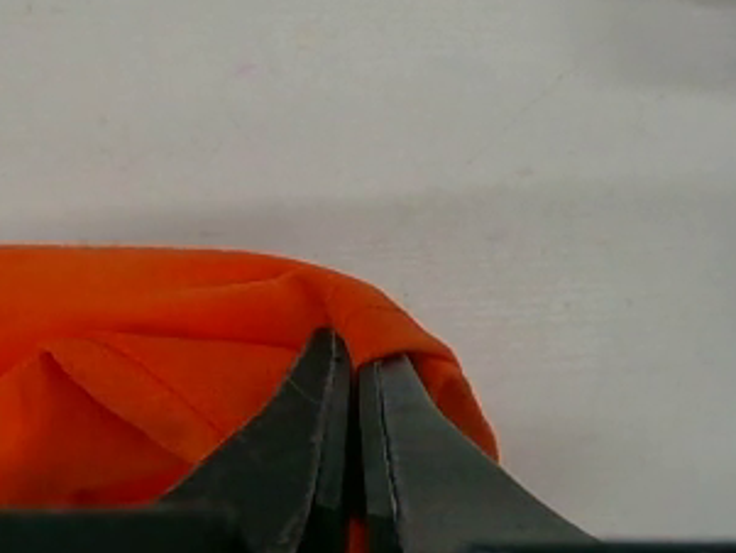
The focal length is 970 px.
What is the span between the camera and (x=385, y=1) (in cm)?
47.3

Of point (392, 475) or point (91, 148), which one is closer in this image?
point (392, 475)

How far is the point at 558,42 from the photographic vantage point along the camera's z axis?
0.46m

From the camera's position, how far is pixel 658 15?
46.1 centimetres

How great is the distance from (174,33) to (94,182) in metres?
0.09

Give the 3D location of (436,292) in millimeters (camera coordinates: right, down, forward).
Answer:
(31, 7, 443)

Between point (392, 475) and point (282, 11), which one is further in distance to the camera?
point (282, 11)

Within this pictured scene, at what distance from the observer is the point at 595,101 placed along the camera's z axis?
0.46 metres

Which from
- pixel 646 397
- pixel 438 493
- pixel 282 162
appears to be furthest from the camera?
pixel 282 162

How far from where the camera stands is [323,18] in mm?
474

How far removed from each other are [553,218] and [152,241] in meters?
0.19

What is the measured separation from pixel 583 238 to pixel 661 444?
9.7 cm

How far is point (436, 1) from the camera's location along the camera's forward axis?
0.47 meters

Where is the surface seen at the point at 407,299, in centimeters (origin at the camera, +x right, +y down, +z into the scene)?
(1.8, 1.0, 44.3)

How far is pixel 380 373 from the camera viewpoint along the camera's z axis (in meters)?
0.12

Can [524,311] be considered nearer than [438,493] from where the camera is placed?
No

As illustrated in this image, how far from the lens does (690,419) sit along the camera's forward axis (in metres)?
0.42

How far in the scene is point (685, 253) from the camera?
438mm

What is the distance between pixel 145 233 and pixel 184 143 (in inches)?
1.89

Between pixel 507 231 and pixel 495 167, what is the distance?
1.23 inches

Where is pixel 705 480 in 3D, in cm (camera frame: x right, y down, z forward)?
(14.6, 8.8, 41.8)

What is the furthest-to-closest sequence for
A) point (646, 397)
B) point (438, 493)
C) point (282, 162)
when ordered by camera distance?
point (282, 162), point (646, 397), point (438, 493)

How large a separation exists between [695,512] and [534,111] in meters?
0.19
